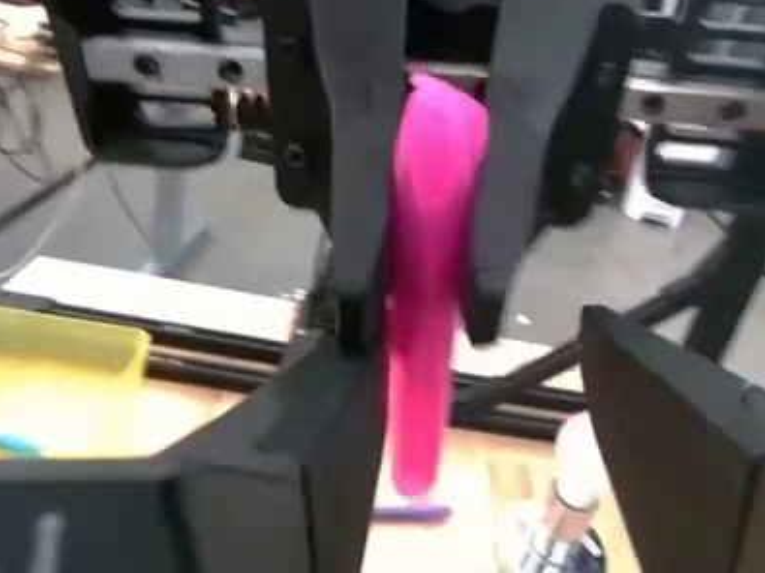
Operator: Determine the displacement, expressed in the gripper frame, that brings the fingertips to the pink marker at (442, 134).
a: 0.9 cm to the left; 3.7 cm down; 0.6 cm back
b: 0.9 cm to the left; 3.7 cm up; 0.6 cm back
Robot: b
